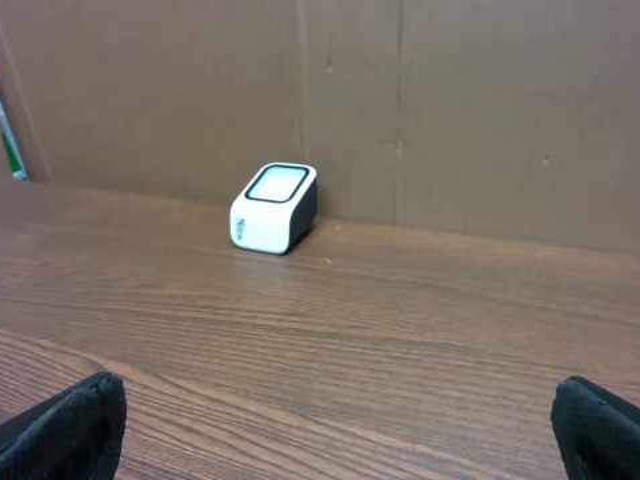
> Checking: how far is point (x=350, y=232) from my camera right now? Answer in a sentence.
Point (x=350, y=232) sits 631 mm from the camera.
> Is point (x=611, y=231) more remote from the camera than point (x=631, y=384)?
Yep.
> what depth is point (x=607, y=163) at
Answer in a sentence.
Point (x=607, y=163) has a depth from the camera of 507 mm.
